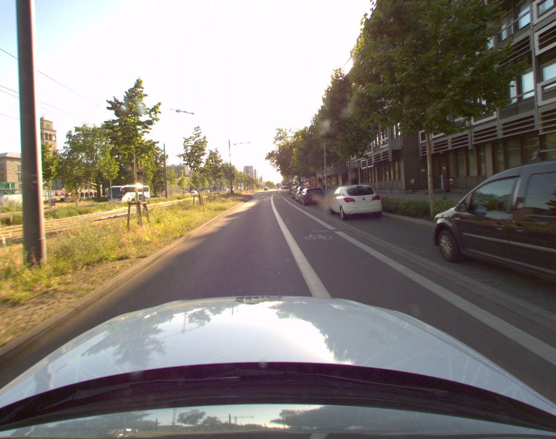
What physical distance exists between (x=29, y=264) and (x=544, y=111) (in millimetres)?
20842

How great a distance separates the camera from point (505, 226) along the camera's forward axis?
179 inches

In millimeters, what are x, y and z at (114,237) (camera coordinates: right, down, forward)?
(-4039, 431, 6949)

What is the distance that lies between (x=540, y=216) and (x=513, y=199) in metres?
0.44

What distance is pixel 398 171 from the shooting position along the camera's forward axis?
29021 millimetres

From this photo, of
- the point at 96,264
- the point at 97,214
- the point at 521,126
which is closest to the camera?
the point at 96,264

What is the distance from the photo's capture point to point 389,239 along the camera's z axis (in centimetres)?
853

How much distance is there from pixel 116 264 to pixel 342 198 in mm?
9539

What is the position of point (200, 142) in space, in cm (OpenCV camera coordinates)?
(-612, -593, 2182)

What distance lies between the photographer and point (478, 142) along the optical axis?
19.5m

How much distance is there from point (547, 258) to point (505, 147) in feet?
62.4

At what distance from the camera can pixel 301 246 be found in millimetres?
7854

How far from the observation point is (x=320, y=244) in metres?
7.98

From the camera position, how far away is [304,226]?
11791 millimetres

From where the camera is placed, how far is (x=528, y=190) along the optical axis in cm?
417

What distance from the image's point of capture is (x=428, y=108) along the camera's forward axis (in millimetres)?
9251

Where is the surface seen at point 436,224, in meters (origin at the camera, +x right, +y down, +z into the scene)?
(3.20, 0.08, 6.27)

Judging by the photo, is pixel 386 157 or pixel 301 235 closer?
pixel 301 235

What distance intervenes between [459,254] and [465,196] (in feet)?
3.57

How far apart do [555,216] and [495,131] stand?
19.7m

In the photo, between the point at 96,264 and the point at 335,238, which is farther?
the point at 335,238

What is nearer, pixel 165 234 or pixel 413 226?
pixel 165 234

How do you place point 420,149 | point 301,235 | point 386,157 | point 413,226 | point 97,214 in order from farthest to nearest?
1. point 386,157
2. point 420,149
3. point 97,214
4. point 413,226
5. point 301,235
